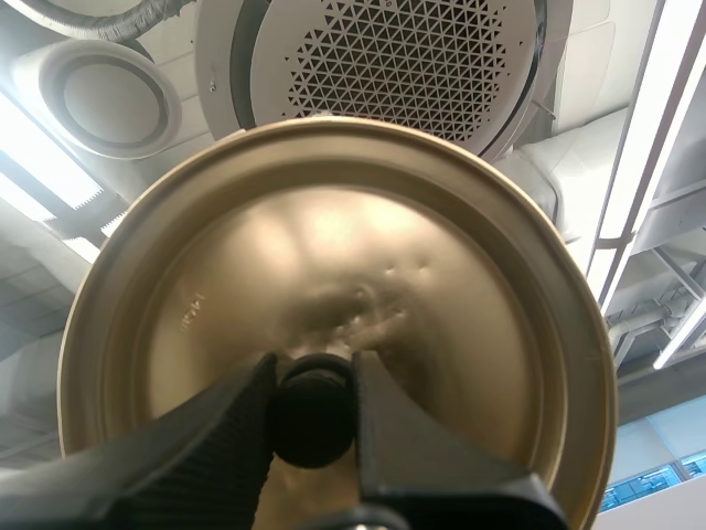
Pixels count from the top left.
camera range to the point at (659,166) = 134.2 cm
the point at (27,451) range from camera = 225.7 cm
further back: the point at (126,110) or the point at (391,85) = the point at (126,110)
